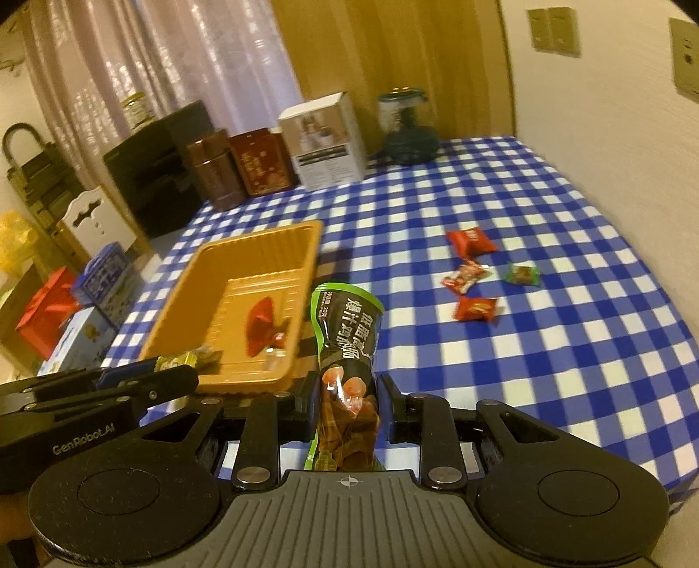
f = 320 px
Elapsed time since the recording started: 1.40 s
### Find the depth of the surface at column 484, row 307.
~32.4cm

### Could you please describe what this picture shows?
A black robotic gripper is in front of a table with a checkered cloth, on which there are a tray, some small wrapped items, boxes and a jar.

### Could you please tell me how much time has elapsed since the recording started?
1.40 s

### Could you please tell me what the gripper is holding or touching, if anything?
It is holding a dark snack packet with green edges.

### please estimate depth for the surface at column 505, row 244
~40.8cm

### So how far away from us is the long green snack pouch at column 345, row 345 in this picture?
~15.1cm

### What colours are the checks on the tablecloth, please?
Blue and white.

